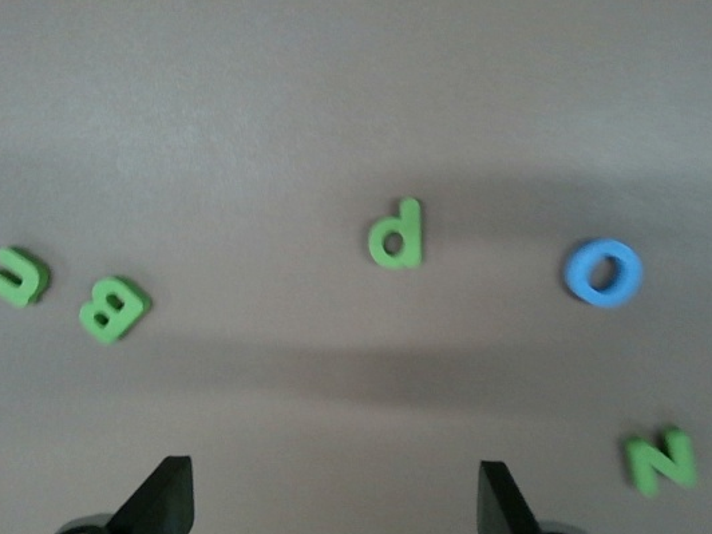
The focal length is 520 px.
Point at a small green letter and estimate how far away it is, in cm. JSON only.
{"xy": [118, 303], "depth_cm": 26.4}
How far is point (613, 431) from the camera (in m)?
0.285
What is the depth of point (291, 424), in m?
0.282
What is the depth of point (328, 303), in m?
0.268
